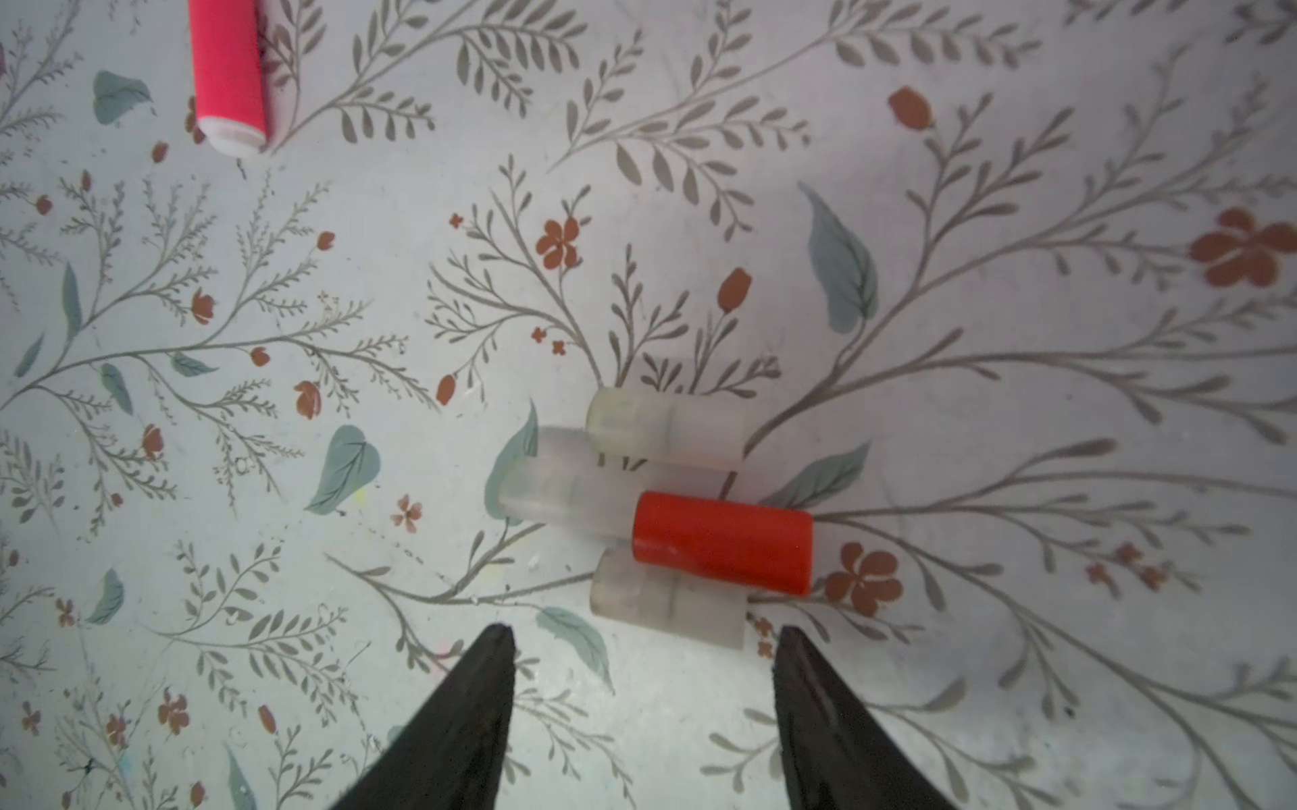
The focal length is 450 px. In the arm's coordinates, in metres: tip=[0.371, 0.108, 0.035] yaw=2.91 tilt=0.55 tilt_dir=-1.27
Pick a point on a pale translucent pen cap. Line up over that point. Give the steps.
Pale translucent pen cap: at (655, 597)
Going straight down, the gripper lands at: (663, 607)
Gap right in the picture ≈ -0.002 m
Gap up in the picture ≈ 0.003 m
Picture right, in the arm's axes = (cos(yaw), sin(yaw)) = (cos(2.91), sin(2.91)) = (-0.973, 0.230)
Picture up, in the arm's axes = (-sin(yaw), cos(yaw)) = (-0.230, -0.973)
Move = gap right * picture right + gap up * picture up = -0.002 * (-0.973, 0.230) + 0.003 * (-0.230, -0.973) = (0.001, -0.003) m
New position = tip + move = (0.371, 0.108) + (0.001, -0.003) = (0.372, 0.105) m
Distance to move = sqrt(0.001^2 + (-0.003)^2) = 0.003 m
Lined up to begin with (within 0.02 m)? 0.003 < 0.02, so yes
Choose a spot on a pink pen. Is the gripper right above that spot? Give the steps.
Pink pen: at (218, 69)
Going straight down, the gripper lands at: (663, 607)
Gap right in the picture ≈ -0.132 m
Gap up in the picture ≈ 0.141 m
Picture right, in the arm's axes = (cos(yaw), sin(yaw)) = (cos(2.91), sin(2.91)) = (-0.973, 0.230)
Picture up, in the arm's axes = (-sin(yaw), cos(yaw)) = (-0.230, -0.973)
Move = gap right * picture right + gap up * picture up = -0.132 * (-0.973, 0.230) + 0.141 * (-0.230, -0.973) = (0.096, -0.168) m
New position = tip + move = (0.371, 0.108) + (0.096, -0.168) = (0.467, -0.060) m
Distance to move = sqrt(0.096^2 + (-0.168)^2) = 0.193 m
Lined up (within 0.02 m)? 0.193 >= 0.02, so no
